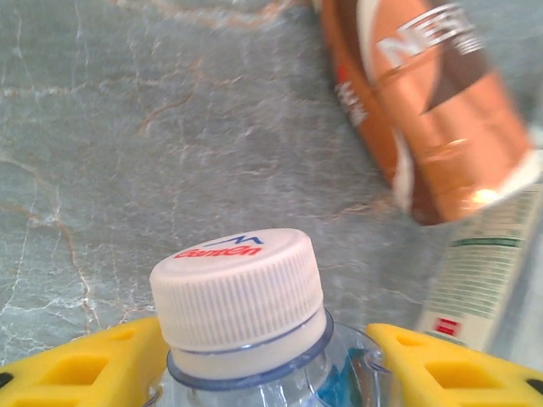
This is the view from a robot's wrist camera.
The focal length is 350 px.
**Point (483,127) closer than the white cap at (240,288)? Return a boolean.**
false

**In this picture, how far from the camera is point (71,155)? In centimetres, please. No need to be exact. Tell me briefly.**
Point (71,155) has a depth from the camera of 14 cm.

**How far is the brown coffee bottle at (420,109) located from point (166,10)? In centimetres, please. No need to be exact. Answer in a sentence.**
In the real scene, the brown coffee bottle at (420,109) and point (166,10) are separated by 12 cm, point to point.

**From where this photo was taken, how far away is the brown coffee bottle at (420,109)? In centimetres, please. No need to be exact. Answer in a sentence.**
In camera coordinates, the brown coffee bottle at (420,109) has a depth of 13 cm.

